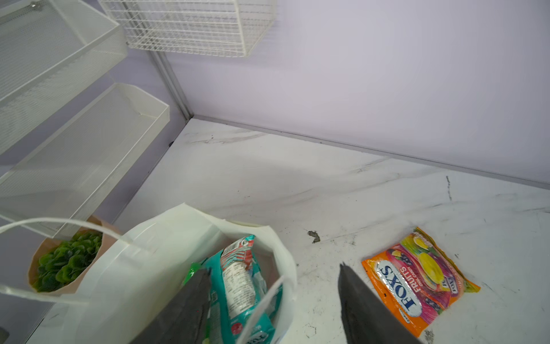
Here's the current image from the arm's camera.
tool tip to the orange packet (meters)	0.43
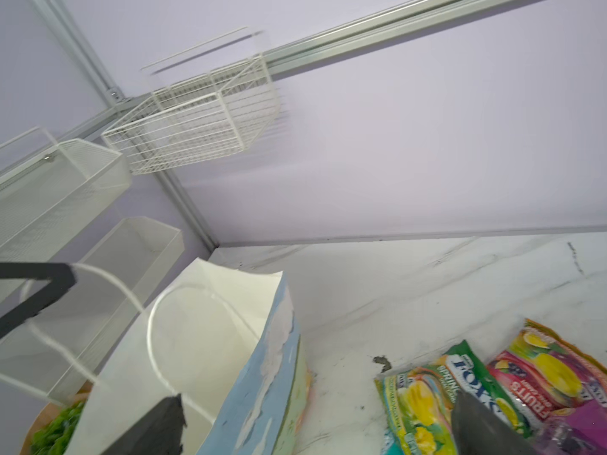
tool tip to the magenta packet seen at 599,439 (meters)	0.36
